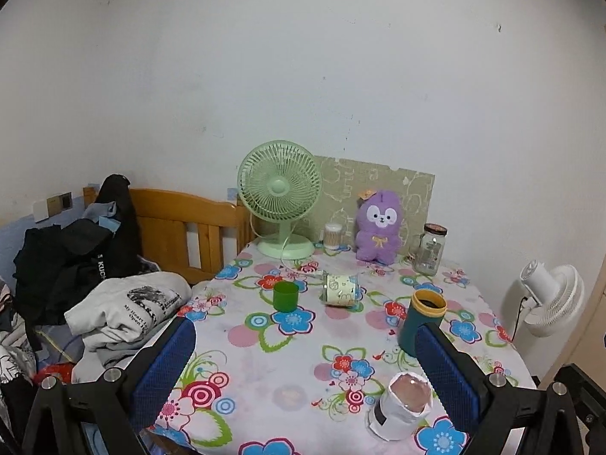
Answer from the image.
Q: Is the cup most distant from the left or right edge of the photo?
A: Left.
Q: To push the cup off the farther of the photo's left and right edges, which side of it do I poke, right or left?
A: Right.
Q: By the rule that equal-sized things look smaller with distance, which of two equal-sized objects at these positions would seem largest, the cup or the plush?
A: The cup.
